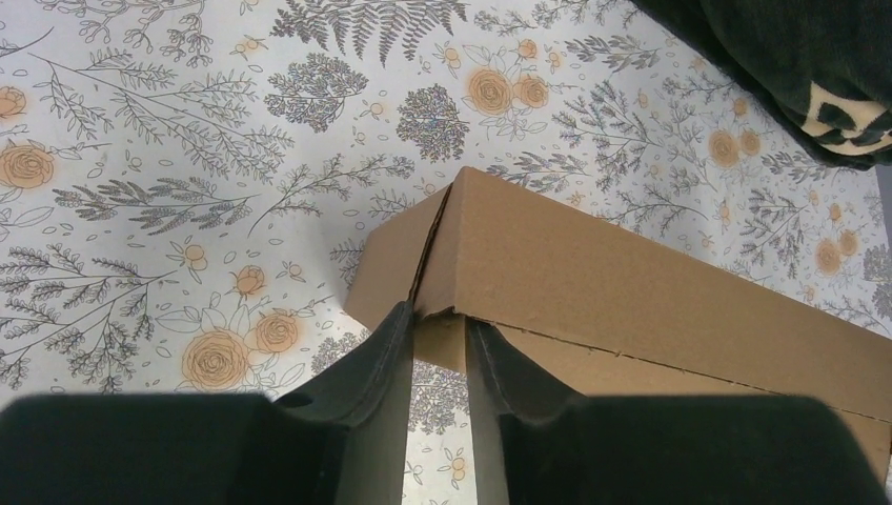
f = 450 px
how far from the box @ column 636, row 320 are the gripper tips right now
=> Around 71 mm
